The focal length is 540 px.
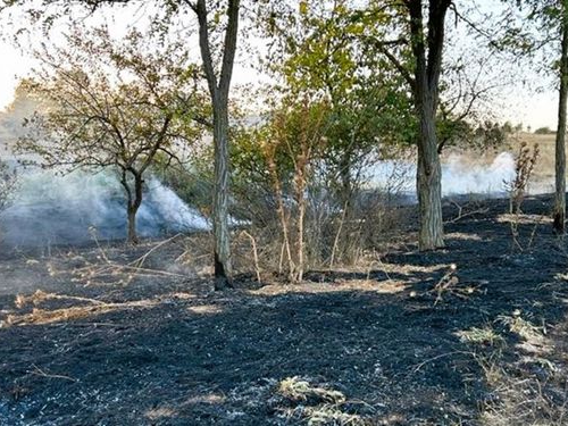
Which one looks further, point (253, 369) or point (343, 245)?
point (343, 245)

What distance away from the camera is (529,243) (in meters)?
6.60

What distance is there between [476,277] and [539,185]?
1676 cm

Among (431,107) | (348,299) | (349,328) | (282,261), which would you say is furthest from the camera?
(431,107)

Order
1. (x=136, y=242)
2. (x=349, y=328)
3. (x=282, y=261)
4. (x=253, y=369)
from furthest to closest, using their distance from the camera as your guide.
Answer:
(x=136, y=242) → (x=282, y=261) → (x=349, y=328) → (x=253, y=369)

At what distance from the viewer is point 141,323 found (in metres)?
3.53

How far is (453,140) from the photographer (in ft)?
44.7

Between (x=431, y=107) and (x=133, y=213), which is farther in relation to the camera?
(x=133, y=213)

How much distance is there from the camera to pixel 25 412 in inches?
90.1

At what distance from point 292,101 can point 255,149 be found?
1.78 metres

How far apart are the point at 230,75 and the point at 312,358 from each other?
108 inches

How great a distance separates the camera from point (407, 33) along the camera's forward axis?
7.24 metres

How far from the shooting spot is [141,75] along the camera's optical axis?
10179 millimetres

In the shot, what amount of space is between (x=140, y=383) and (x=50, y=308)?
2.84 meters

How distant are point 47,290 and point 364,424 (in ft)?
16.4

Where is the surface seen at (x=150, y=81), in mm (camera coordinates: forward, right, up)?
(10203, -2501, 2474)

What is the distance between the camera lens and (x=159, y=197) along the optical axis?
49.7 ft

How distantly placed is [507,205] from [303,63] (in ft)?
24.5

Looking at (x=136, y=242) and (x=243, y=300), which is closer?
(x=243, y=300)

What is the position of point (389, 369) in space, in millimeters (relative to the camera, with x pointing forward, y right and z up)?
(2610, 514, -767)

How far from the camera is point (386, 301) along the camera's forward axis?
392 cm

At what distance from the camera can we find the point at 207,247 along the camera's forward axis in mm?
6059

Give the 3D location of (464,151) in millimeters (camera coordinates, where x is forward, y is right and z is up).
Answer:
(16444, 5579, 1900)
